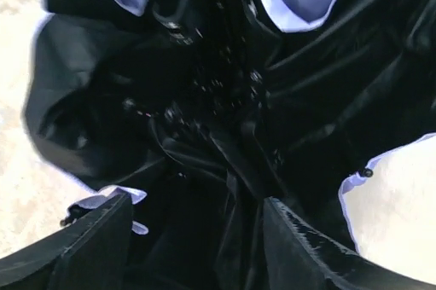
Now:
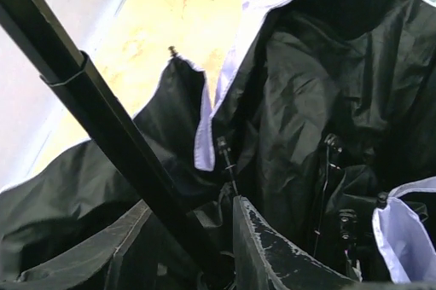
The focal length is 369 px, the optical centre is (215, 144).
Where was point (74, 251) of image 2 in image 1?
on the gripper
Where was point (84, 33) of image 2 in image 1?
out of view
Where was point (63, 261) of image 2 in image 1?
on the gripper
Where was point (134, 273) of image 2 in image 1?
on the gripper
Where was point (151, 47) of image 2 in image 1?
out of view
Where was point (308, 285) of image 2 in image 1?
on the gripper
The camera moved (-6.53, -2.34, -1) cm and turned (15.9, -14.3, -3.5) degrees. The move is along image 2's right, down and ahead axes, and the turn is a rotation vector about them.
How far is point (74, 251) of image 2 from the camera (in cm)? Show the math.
Match in image 1: it moves with the camera, so can't triangulate
Estimated depth: about 9.0 cm
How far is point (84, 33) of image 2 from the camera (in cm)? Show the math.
Match in image 1: out of view, so can't triangulate
Estimated depth: about 53.6 cm
